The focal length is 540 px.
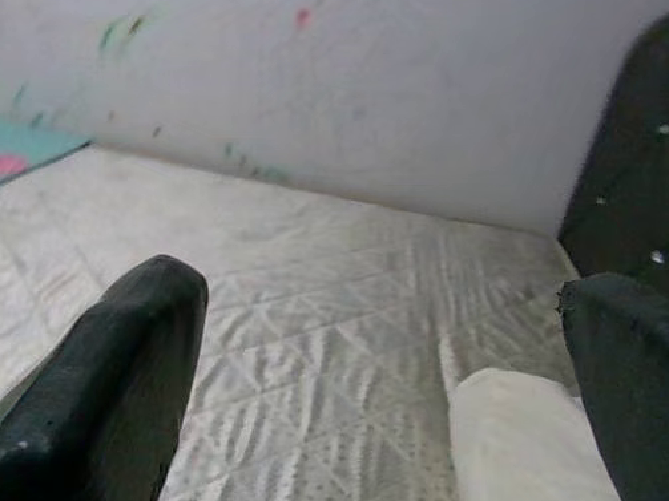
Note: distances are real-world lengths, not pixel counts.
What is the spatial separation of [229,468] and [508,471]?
0.957ft

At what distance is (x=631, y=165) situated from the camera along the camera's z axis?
100.0 centimetres

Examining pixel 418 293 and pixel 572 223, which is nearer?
pixel 418 293

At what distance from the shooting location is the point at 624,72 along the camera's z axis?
1109 millimetres

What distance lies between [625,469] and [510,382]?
58.4 cm

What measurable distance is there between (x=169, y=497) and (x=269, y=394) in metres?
0.185

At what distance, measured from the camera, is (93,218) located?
1027 mm

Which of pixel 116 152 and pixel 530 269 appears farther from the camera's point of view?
pixel 116 152

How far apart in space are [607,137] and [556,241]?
25.5cm

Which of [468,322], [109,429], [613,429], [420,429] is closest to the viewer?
[109,429]

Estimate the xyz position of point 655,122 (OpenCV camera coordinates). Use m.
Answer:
(0.564, -0.224, 0.951)

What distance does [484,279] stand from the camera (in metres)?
1.052

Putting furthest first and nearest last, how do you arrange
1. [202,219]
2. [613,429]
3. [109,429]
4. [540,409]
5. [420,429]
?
[202,219] → [420,429] → [540,409] → [613,429] → [109,429]

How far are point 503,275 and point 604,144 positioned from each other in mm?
359

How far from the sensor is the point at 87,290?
82.5 cm

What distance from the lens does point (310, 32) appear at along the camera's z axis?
3.921 feet

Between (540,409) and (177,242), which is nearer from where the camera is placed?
(540,409)

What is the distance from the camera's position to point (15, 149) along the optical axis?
1.231 meters

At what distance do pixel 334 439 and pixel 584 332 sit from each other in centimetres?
59.0

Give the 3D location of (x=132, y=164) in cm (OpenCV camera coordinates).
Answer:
(-47.6, -20.4, 129.4)

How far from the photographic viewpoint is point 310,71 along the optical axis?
122.8cm

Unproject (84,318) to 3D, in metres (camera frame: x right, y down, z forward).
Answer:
(-0.034, 0.009, 0.073)

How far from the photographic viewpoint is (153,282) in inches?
3.28
